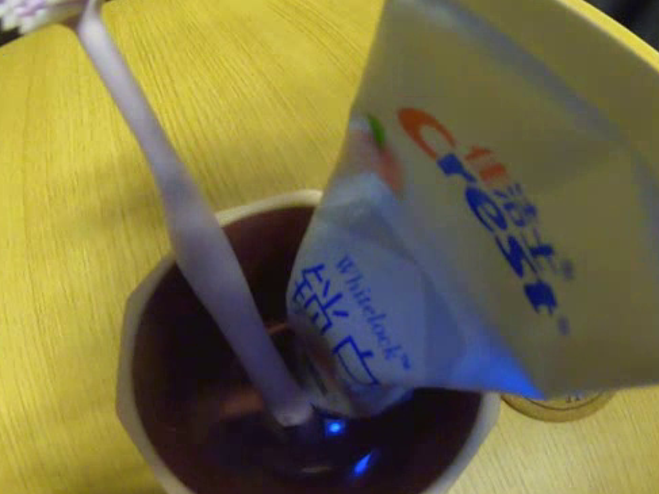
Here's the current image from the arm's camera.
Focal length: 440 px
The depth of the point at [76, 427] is 6.4in.
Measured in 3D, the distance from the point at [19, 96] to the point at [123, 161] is 6.2in.
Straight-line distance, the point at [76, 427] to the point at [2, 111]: 11.2in.
